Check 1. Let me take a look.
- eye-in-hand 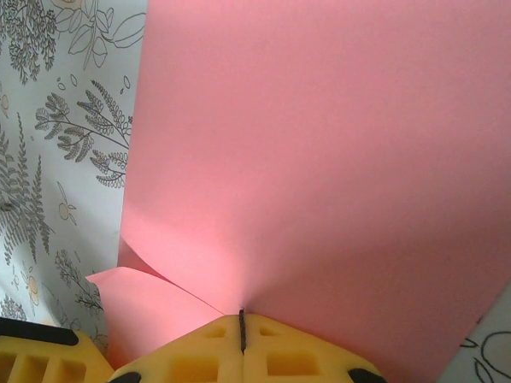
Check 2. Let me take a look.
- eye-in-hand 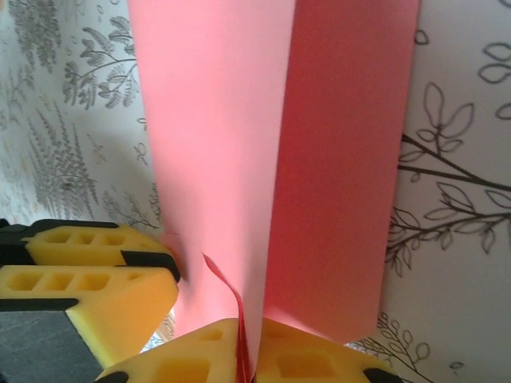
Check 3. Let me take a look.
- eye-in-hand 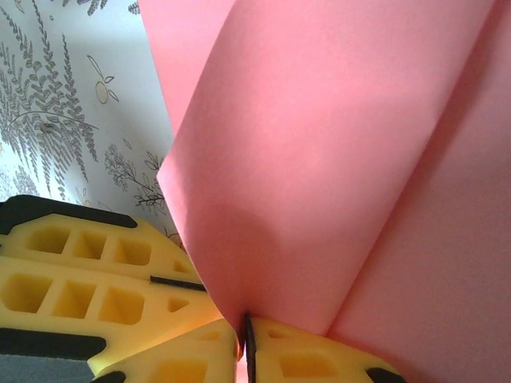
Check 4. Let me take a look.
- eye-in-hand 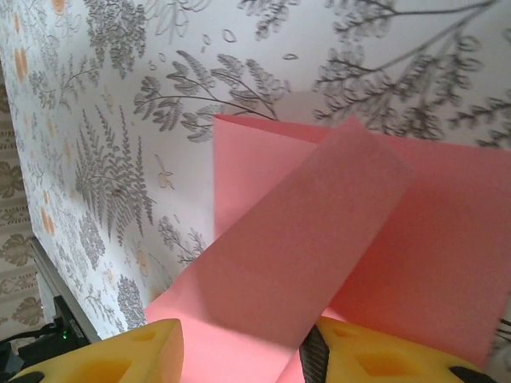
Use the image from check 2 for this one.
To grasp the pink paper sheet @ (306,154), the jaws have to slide right.
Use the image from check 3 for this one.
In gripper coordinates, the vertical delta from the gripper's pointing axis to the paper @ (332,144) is 6 cm up.
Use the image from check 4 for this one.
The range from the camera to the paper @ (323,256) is 8 cm.
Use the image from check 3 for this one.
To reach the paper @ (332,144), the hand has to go right.
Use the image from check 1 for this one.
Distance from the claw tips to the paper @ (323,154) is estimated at 5 cm.
